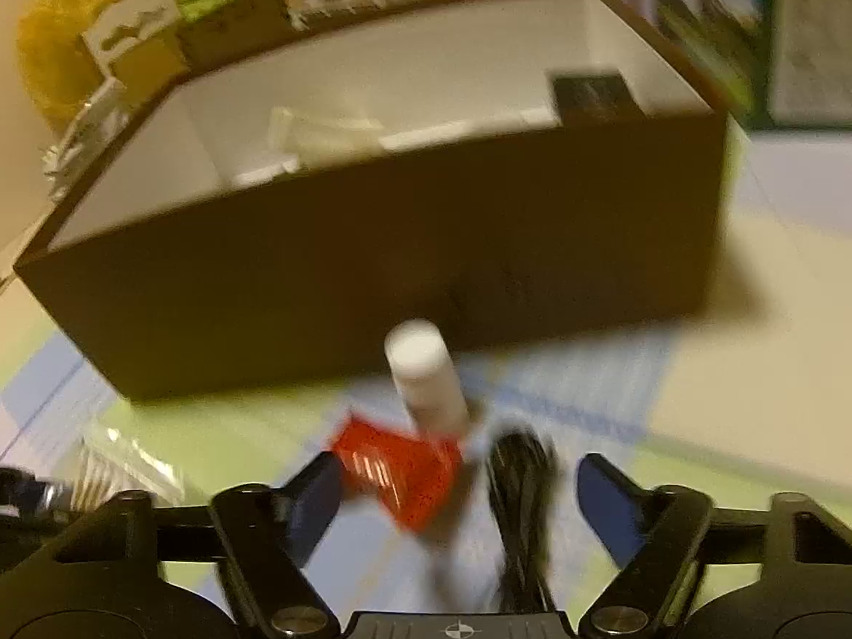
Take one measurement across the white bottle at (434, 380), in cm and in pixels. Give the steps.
Real size ≈ 2.6 cm
Edge pixels: (400, 395), (456, 372)
Apparent size = √((456 − 400)² + (395 − 372)²) = 61 px
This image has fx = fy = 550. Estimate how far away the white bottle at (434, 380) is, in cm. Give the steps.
Depth = focal length × real size / apparent size = 550 × 2.6 / 61 = 23.4 cm
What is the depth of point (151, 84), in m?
0.992
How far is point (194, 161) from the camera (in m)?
0.407
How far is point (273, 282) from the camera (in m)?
0.227
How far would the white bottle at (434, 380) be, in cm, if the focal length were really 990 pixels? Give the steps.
Depth = focal length × real size / apparent size = 990 × 2.6 / 61 = 42.2 cm
